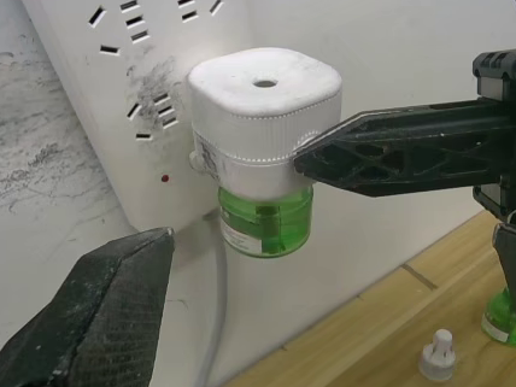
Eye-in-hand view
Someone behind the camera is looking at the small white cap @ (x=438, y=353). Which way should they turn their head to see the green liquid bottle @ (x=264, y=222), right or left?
left
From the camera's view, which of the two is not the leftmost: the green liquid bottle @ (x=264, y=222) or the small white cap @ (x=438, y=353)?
the small white cap
